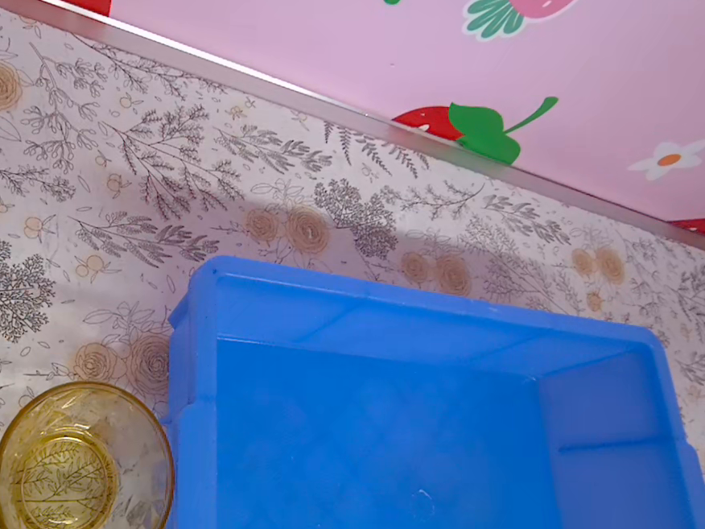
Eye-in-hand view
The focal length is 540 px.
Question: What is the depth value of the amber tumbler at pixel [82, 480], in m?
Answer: 0.287 meters

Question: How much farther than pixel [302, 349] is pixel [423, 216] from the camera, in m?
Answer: 0.140 meters

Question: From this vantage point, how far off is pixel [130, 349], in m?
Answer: 0.335 meters

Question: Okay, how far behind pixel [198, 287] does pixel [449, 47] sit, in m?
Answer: 0.245 meters

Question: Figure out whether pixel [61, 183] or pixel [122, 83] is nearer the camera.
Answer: pixel [61, 183]

